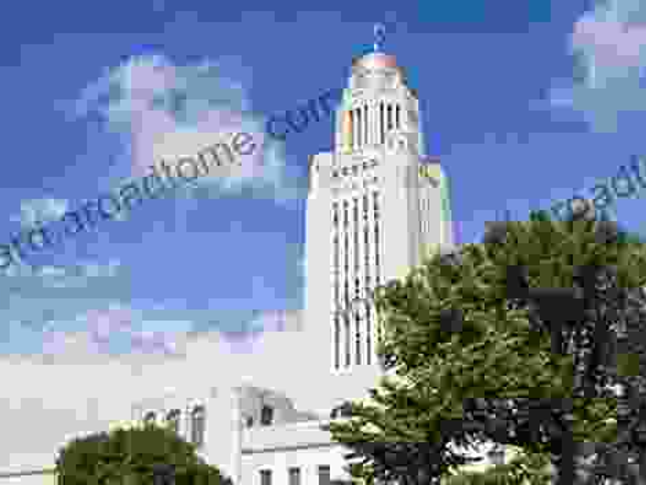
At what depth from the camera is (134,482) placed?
182 ft

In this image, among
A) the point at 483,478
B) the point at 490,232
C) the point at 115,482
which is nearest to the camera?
the point at 483,478

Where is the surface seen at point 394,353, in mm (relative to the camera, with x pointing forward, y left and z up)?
(35137, -2685, -4167)

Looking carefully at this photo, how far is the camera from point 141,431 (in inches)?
2332

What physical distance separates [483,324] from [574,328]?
4205 millimetres

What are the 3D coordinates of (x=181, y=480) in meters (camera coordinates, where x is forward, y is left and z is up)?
(58.04, 8.80, -14.77)

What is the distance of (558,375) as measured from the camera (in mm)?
31628

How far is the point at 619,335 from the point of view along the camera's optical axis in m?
34.8

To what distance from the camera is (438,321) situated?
3397 centimetres

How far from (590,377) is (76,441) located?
123ft

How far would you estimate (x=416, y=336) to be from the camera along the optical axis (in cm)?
3398

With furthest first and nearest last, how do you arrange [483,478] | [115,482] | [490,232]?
[115,482]
[490,232]
[483,478]

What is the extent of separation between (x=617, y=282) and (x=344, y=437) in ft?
37.5

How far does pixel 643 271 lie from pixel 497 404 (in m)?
7.88

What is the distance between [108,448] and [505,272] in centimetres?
3326

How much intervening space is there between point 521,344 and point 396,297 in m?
5.69

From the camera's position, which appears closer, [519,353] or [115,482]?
[519,353]

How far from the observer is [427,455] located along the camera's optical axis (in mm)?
32068

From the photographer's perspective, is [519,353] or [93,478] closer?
[519,353]

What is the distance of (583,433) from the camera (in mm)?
30951

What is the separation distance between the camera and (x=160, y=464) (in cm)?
5708

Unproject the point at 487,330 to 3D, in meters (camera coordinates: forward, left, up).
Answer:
(31.99, -5.67, -3.04)
